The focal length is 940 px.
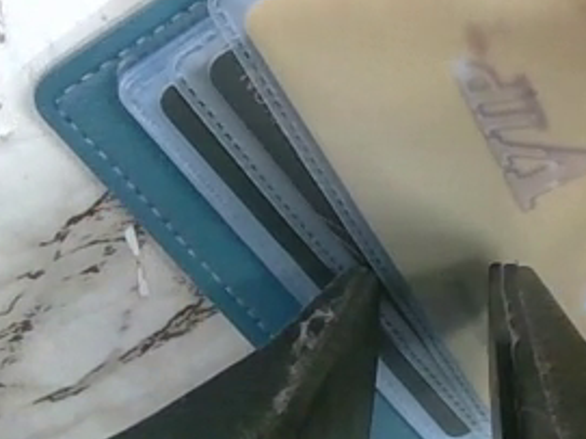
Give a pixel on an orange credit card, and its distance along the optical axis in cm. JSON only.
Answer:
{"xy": [463, 113], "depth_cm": 13.8}

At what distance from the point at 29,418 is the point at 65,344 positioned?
14 mm

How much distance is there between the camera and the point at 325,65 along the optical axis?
0.437 ft

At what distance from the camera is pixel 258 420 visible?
0.289ft

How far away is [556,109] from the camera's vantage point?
5.46 inches

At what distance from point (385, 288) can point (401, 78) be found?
36 millimetres

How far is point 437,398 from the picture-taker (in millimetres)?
167

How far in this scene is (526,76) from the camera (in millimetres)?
136

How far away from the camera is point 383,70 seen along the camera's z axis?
134 mm

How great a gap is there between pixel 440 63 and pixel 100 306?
2.56 inches

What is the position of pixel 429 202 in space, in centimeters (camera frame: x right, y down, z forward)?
(2.1, -0.3, 14.4)

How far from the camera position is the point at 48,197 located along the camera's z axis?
0.147 metres

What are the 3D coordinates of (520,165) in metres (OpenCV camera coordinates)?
(0.035, -0.008, 0.142)

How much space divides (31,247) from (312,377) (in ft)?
0.215

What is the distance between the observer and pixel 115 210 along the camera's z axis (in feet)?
0.490
